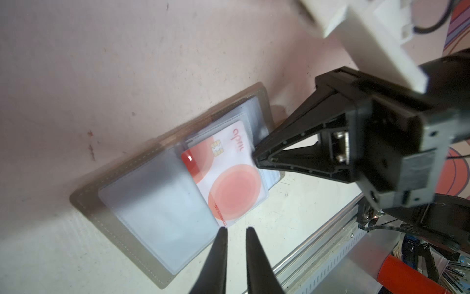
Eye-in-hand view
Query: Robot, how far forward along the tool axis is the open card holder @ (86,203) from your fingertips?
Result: About 1.8 centimeters, forward only.
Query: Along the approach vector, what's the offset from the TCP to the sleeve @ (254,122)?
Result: About 8.1 centimeters, forward only.
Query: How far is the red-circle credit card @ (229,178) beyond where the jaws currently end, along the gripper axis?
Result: Roughly 5.8 centimeters ahead of the tips.
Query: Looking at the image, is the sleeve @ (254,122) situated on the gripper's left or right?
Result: From what I can see, right.
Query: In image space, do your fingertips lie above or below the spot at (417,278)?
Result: The fingertips appear above the spot at (417,278) in the camera image.
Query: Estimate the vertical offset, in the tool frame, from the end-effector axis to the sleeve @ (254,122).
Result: It's 3.8 centimeters up in the gripper's frame.
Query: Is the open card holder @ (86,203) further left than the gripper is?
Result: Yep
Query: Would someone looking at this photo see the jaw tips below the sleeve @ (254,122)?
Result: Yep.
